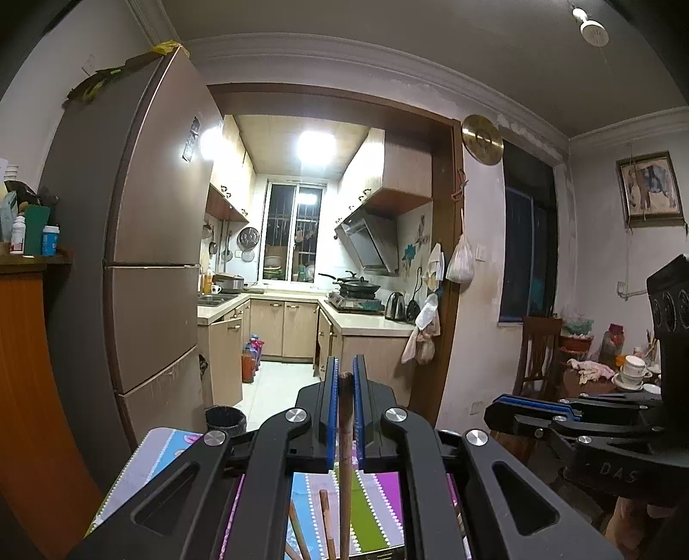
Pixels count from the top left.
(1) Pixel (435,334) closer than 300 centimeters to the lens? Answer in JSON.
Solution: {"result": true}
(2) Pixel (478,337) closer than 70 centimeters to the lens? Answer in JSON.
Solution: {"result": false}
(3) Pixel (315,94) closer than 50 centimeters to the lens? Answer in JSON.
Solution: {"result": false}
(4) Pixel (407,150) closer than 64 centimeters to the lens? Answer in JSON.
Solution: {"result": false}
